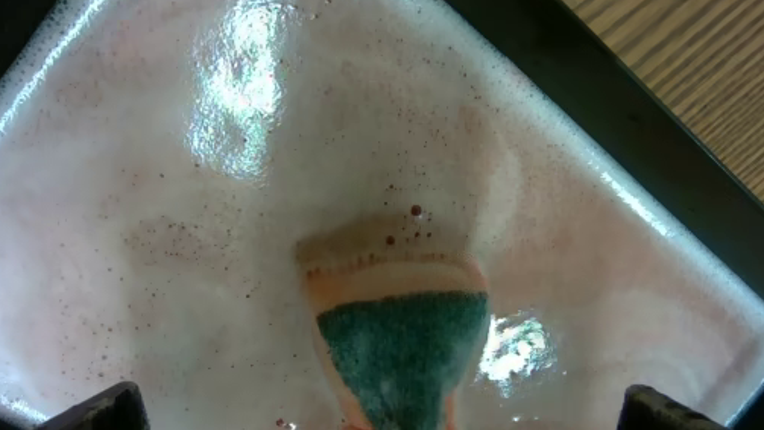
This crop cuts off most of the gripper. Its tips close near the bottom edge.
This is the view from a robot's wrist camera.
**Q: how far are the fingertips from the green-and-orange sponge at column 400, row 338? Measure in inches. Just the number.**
1.2

